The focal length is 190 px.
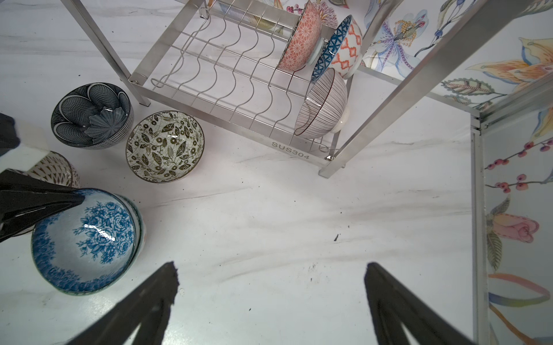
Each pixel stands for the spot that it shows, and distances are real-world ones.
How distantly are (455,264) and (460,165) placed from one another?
0.621 feet

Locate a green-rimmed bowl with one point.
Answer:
[140,222]

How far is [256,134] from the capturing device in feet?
1.04

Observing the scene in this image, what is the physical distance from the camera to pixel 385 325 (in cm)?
8.0

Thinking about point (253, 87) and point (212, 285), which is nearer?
point (212, 285)

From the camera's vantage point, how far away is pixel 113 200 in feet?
0.88

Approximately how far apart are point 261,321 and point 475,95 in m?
0.65

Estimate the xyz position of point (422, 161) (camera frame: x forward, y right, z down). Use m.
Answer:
(0.396, 0.315, -0.003)

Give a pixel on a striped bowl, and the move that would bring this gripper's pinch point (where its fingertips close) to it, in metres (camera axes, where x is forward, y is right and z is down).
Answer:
(325, 104), offset (0.174, 0.078, -0.127)

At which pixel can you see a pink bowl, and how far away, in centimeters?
(300, 38), 32.5 centimeters

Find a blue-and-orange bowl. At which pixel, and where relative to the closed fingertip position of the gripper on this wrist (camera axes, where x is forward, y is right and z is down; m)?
(344, 47), offset (0.218, 0.123, -0.226)

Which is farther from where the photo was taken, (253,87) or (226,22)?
(226,22)

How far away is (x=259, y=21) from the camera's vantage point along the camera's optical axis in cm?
45.4

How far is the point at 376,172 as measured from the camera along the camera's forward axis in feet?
1.25

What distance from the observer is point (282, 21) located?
1.424 ft

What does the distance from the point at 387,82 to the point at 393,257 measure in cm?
36.4

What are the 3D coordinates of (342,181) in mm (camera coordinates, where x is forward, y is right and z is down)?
(368, 140, 33)

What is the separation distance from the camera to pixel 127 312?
65 millimetres

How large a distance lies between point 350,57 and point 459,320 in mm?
434

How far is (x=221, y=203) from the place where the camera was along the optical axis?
33.8 centimetres

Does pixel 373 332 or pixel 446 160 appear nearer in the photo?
pixel 373 332
